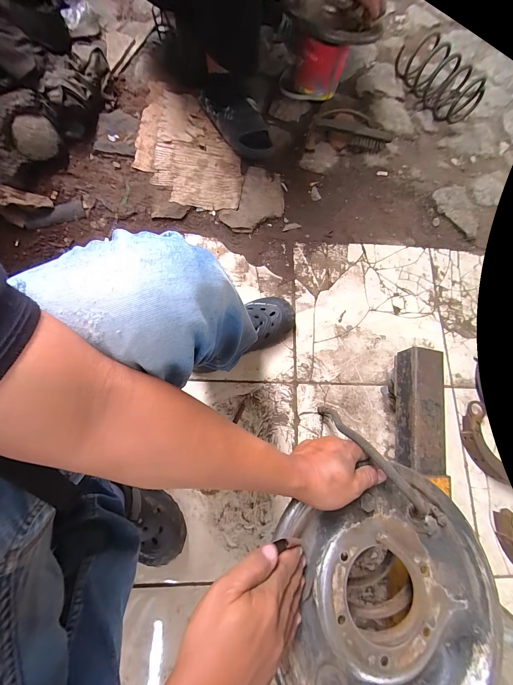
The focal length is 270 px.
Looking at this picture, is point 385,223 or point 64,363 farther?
point 385,223

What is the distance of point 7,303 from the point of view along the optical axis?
0.492 ft

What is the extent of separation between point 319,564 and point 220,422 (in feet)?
0.712

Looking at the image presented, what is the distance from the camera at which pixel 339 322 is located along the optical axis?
69.9cm

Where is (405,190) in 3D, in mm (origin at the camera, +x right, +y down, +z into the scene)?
(440, -449, 798)

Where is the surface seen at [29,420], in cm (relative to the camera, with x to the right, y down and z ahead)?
(-13.1, 4.5, 15.6)

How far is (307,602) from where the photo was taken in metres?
0.304

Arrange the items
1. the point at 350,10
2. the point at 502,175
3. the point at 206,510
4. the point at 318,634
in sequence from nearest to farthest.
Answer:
the point at 318,634 → the point at 206,510 → the point at 350,10 → the point at 502,175

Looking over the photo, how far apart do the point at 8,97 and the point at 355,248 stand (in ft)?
2.936

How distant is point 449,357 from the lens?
0.693 meters

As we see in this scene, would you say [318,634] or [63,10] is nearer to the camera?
[318,634]

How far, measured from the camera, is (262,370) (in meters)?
0.654

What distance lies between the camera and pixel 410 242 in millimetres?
758

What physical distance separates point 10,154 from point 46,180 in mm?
74

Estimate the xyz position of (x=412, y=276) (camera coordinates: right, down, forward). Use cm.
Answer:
(42.9, -18.0, 74.2)

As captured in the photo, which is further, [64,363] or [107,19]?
[107,19]

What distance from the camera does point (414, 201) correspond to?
80.0cm

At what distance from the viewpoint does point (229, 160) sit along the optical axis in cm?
76.5

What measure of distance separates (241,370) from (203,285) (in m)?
0.450

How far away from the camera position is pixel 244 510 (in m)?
0.578

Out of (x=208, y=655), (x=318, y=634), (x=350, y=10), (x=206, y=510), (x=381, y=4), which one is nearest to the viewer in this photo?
(x=208, y=655)

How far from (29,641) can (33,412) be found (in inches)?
11.28

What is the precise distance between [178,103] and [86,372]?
3.035ft
